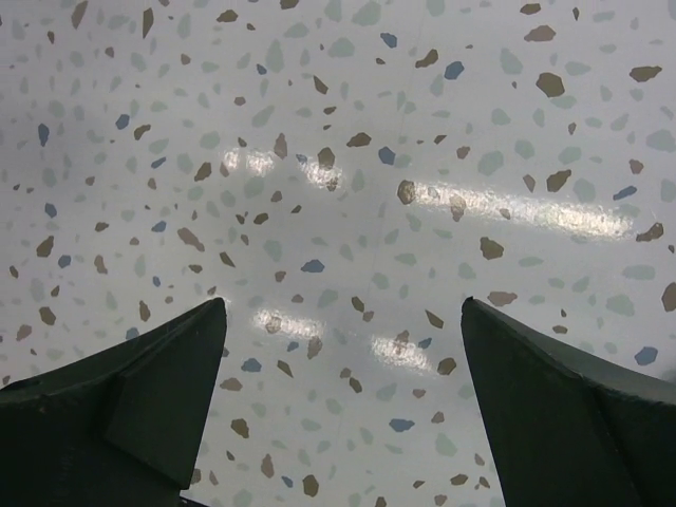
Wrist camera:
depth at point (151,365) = 9.3 cm
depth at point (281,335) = 35.2 cm
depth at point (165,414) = 10.0 cm
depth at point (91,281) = 38.9 cm
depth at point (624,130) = 29.3 cm
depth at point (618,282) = 29.7 cm
